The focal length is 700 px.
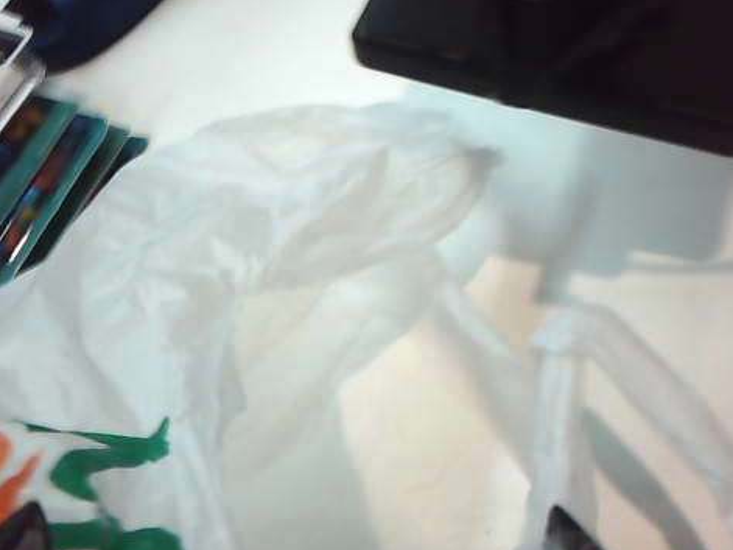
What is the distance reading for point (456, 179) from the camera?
282mm

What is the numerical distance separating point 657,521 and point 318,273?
0.158 m

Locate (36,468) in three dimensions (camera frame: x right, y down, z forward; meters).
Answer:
(-0.071, 0.041, 0.153)

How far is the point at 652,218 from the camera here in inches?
12.58

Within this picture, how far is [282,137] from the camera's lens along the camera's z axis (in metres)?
0.291

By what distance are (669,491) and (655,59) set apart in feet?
0.524

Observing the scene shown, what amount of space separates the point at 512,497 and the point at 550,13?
0.190m

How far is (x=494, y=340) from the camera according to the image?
1.064ft

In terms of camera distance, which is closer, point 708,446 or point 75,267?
point 708,446

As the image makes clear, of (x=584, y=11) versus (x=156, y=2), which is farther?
(x=156, y=2)

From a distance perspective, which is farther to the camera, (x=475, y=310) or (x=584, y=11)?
(x=475, y=310)

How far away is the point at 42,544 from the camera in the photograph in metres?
0.095

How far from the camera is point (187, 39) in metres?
0.501

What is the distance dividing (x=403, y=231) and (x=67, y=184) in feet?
0.870

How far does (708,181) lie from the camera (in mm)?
317

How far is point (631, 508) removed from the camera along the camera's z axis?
0.906 ft

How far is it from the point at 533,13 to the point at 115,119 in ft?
1.219

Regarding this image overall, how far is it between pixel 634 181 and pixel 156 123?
311 millimetres

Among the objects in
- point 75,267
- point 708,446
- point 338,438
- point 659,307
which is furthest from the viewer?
point 338,438

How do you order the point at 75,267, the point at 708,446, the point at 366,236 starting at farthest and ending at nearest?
the point at 366,236 > the point at 75,267 > the point at 708,446

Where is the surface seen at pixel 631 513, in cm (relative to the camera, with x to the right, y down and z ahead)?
(10.1, 9.1, 27.6)

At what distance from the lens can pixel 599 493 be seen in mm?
283

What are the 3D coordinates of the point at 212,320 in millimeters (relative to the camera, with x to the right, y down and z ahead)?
(-47, 14, 215)
